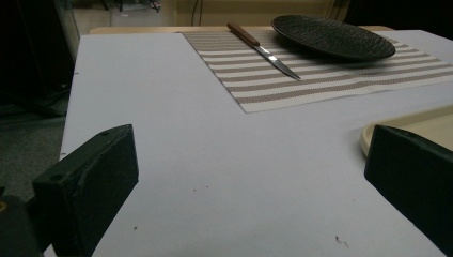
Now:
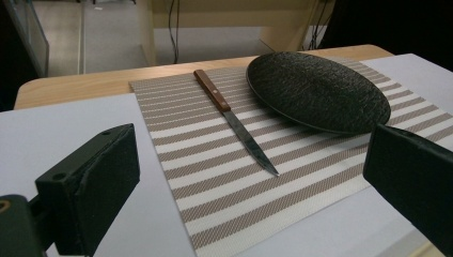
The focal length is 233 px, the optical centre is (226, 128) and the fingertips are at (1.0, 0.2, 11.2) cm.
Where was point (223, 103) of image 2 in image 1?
[254, 40]
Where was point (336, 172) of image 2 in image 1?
[348, 83]
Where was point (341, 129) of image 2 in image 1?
[352, 57]
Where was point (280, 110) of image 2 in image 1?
[300, 41]
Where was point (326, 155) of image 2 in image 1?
[339, 75]
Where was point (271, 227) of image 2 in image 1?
[296, 102]
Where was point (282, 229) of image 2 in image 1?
[305, 104]
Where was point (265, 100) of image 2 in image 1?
[288, 35]
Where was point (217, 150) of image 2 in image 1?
[250, 64]
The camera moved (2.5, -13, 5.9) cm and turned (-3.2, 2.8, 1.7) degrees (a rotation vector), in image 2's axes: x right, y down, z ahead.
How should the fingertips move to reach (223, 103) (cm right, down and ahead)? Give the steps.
Same point in image 1: (254, 40)
Lens distortion: small
With the camera's turn undone = (254, 40) rotated by (3.2, -2.8, -1.7) degrees = (240, 25)
Parallax in y = 25 - 103 = -78 px
Pixels from centre = 25 - 128 = -103 px
Depth = (focal length × move down - pixels from centre × move ahead) / parallax = (233 × (-13) - (-103) × 5.9) / (-78) = (-3029 - (-607.7)) / (-78) = -2421.3 / (-78) = 31.0 cm
Right of the camera = (x - centre x) × depth / focal length = (223 - 226) × 31.0 / 233 = -0.4 cm
Down from the camera = (y - centre y) × depth / focal length = (103 - 128) × 31.0 / 233 = -3.3 cm
Offset = (right, down, depth) - fingertips = (-0.4, -3.3, 31.0) - (1.0, 0.2, 11.2) = (-1.4, -3.5, 19.8) cm
Is that point where the fingertips would close? no
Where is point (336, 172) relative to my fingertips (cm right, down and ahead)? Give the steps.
Same point in image 1: (348, 83)
Lens distortion: small
With the camera's turn undone = (348, 83) rotated by (3.2, -2.8, -1.7) degrees = (334, 67)
Parallax in y = 67 - 172 = -105 px
Pixels from centre = 67 - 128 = -61 px
Depth = (focal length × move down - pixels from centre × move ahead) / parallax = (233 × (-13) - (-61) × 5.9) / (-105) = (-3029 - (-359.9)) / (-105) = -2669.1 / (-105) = 25.4 cm
Right of the camera = (x - centre x) × depth / focal length = (336 - 226) × 25.4 / 233 = 12.0 cm
Down from the camera = (y - centre y) × depth / focal length = (172 - 128) × 25.4 / 233 = 4.8 cm
Offset = (right, down, depth) - fingertips = (12.0, 4.8, 25.4) - (1.0, 0.2, 11.2) = (11.0, 4.6, 14.2) cm
Is that point where the fingertips would close? no
